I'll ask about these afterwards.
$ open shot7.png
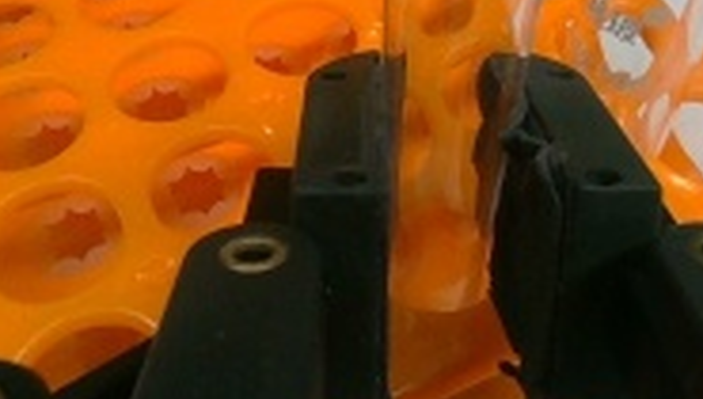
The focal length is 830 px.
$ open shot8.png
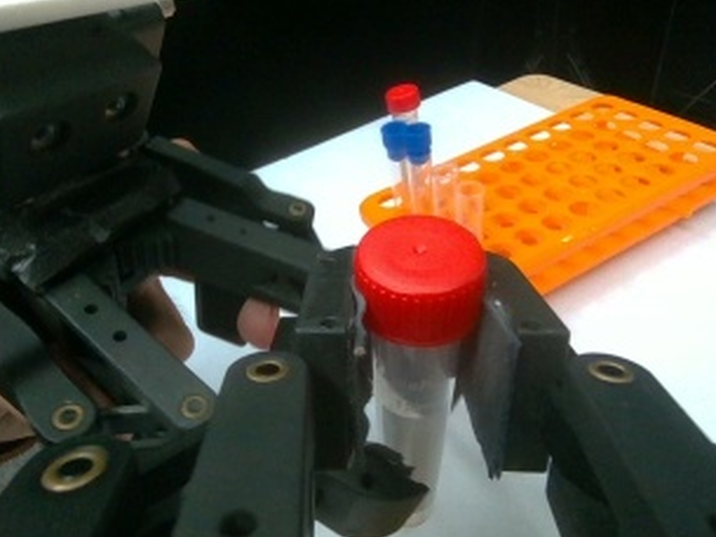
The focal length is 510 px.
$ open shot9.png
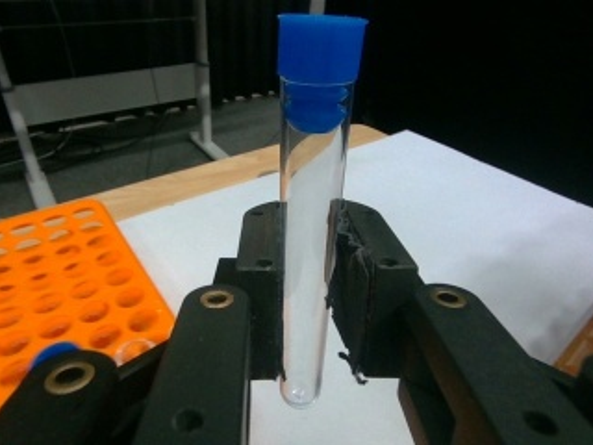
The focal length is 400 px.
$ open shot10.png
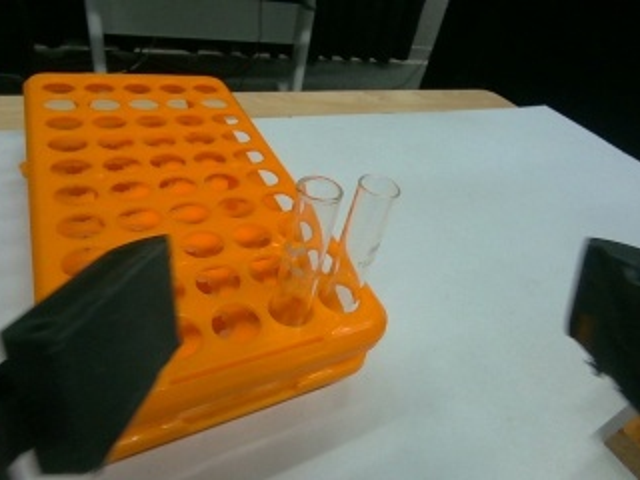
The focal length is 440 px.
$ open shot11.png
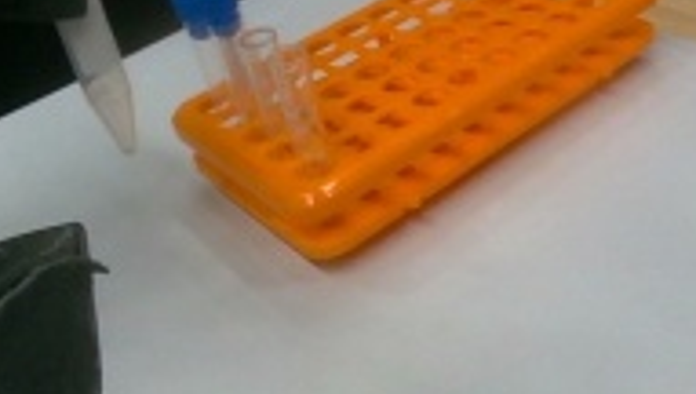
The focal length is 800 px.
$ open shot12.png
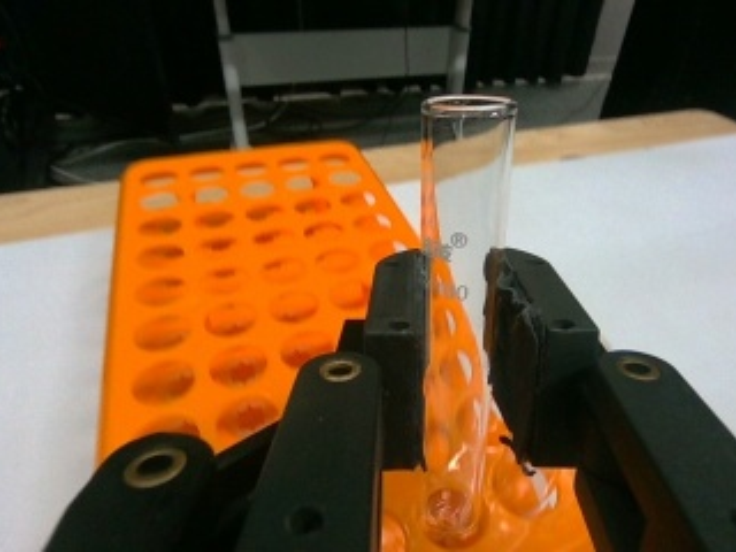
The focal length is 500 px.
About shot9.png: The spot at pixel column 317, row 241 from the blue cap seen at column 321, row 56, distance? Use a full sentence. The spot at pixel column 317, row 241 and the blue cap seen at column 321, row 56 sit about 34 mm from each other.
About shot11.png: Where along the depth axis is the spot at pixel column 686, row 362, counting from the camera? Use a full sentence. The estimated depth of the spot at pixel column 686, row 362 from the camera is 276 mm.
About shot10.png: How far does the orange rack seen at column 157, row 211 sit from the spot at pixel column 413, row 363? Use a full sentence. The distance from the spot at pixel column 413, row 363 to the orange rack seen at column 157, row 211 is 147 mm.
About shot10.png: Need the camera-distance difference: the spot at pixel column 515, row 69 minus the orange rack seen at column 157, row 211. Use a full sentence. With the orange rack seen at column 157, row 211 set to zero depth, the spot at pixel column 515, row 69 sits at 985 mm.
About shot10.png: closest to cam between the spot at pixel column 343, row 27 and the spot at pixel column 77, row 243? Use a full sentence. Looking at the spot at pixel column 343, row 27 and the spot at pixel column 77, row 243, the camera sits closer to the spot at pixel column 77, row 243.
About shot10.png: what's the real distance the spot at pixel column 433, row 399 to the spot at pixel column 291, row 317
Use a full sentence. Between the spot at pixel column 433, row 399 and the spot at pixel column 291, row 317, the distance is 90 mm.
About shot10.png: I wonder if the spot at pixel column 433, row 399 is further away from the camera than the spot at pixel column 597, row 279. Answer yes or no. yes
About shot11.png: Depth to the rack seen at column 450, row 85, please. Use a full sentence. Relative to the camera, the rack seen at column 450, row 85 sits at a depth of 368 mm.
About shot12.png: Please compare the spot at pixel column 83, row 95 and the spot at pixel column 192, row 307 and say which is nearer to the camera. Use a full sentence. Checking the spot at pixel column 83, row 95 against the spot at pixel column 192, row 307, the one with less depth is the spot at pixel column 192, row 307.
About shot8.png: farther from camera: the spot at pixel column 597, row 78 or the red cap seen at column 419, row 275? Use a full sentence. Out of the spot at pixel column 597, row 78 and the red cap seen at column 419, row 275, the one further from the camera is the spot at pixel column 597, row 78.
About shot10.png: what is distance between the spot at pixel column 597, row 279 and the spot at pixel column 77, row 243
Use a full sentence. Measured point to point, the spot at pixel column 597, row 279 and the spot at pixel column 77, row 243 are 179 mm apart.
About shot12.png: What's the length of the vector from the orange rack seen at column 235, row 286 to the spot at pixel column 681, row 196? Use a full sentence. From the orange rack seen at column 235, row 286 to the spot at pixel column 681, row 196 it is 332 mm.
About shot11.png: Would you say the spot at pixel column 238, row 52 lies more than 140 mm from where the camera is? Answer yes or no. yes
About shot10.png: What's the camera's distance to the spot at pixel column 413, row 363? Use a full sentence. The distance from the camera to the spot at pixel column 413, row 363 is 224 mm.
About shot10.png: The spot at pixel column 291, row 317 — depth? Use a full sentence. The camera sees the spot at pixel column 291, row 317 at a depth of 172 mm.
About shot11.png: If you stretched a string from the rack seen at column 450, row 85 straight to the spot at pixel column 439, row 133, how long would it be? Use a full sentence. Going straight from the rack seen at column 450, row 85 to the spot at pixel column 439, row 133 covers 29 mm.
